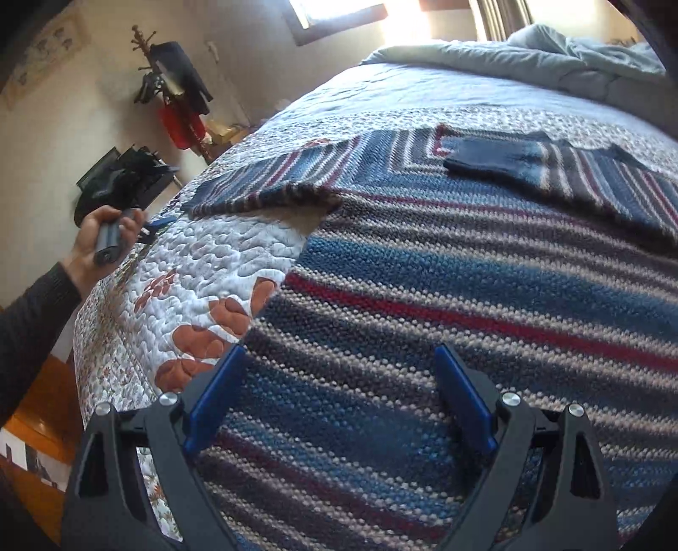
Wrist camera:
(1) Which one is more in the foreground, the spot at (232, 83) or the spot at (396, 280)?
Solution: The spot at (396, 280)
(2) Which one is more in the foreground, the spot at (287, 166) or the striped knit sweater at (466, 275)?
Solution: The striped knit sweater at (466, 275)
(3) Which one is more in the foreground, the spot at (331, 307) or the spot at (408, 379)?
Solution: The spot at (408, 379)
(4) Which one is more in the foreground, the spot at (274, 366) or the spot at (523, 385)?
Solution: The spot at (523, 385)
(5) What's the straight distance from the spot at (331, 307) over to the spot at (274, 366)?
Solution: 4.8 cm
